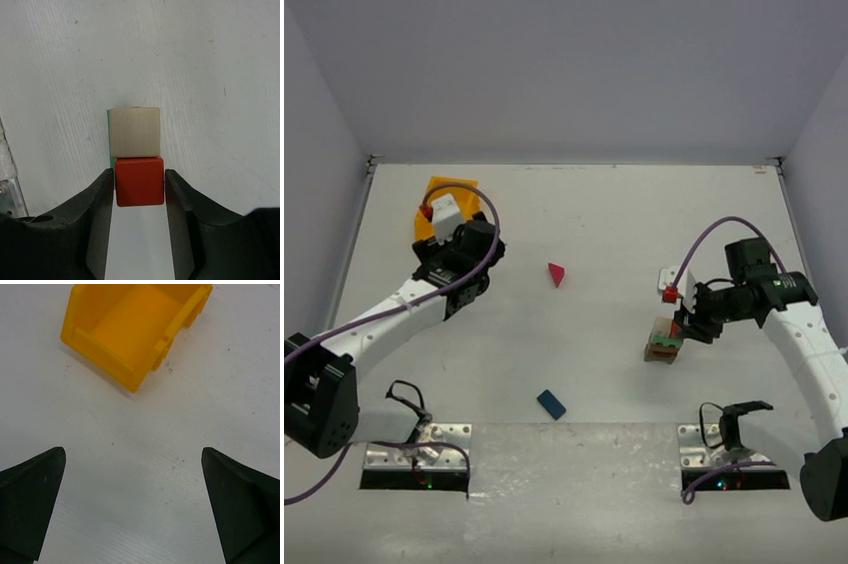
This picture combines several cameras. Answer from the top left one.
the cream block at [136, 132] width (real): 0.03 m
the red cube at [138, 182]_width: 0.03 m
